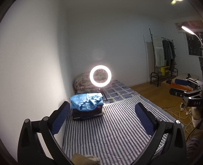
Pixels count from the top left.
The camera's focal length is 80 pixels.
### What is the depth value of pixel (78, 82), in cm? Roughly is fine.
The camera is 142cm from pixel (78, 82).

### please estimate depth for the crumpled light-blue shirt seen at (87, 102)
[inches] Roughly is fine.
30in.

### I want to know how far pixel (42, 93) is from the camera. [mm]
Approximately 407mm.

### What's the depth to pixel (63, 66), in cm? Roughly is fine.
103cm or so.

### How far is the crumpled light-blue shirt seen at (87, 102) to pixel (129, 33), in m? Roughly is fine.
Straight line: 2.22m.

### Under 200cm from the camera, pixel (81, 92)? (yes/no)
yes

